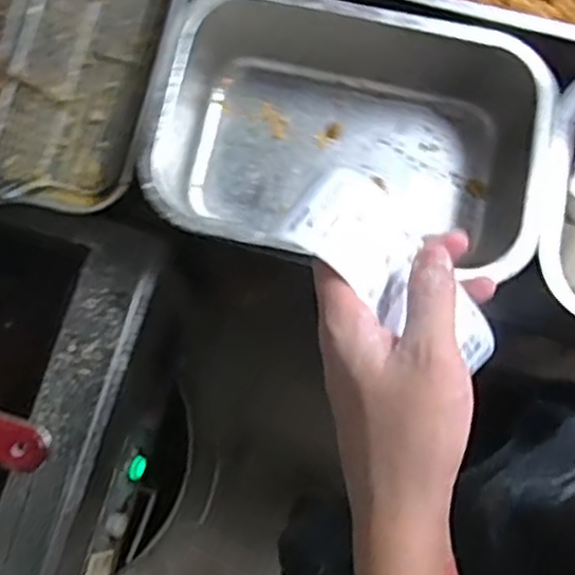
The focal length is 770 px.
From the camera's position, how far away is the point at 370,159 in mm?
701

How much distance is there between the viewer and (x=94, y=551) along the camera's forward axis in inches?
38.53

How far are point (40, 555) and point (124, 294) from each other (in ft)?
0.723

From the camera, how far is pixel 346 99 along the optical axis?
2.328ft

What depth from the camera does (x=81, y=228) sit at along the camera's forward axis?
2.184 feet

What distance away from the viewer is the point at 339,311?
0.349 metres

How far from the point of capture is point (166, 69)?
2.004ft

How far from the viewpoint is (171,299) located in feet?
3.421

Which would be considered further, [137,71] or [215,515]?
[215,515]

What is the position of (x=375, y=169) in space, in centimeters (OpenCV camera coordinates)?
(8.1, -10.8, 69.8)

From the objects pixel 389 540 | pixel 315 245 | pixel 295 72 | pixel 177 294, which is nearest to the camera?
pixel 389 540

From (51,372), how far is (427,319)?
417mm

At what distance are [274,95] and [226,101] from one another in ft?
0.147

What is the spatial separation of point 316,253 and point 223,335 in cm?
77.6

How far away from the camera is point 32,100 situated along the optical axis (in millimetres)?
585

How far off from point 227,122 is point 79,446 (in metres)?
0.314

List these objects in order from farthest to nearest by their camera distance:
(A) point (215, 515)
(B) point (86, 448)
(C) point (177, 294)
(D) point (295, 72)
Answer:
(A) point (215, 515), (C) point (177, 294), (D) point (295, 72), (B) point (86, 448)

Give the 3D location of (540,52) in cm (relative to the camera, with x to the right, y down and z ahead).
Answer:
(20.9, -19.4, 62.1)

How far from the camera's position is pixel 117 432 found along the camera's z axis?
0.985m

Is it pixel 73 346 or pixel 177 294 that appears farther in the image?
pixel 177 294

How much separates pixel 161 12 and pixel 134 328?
10.69 inches

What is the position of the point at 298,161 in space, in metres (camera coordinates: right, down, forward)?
(0.010, -0.116, 0.699)

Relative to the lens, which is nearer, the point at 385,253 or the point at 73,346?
the point at 385,253
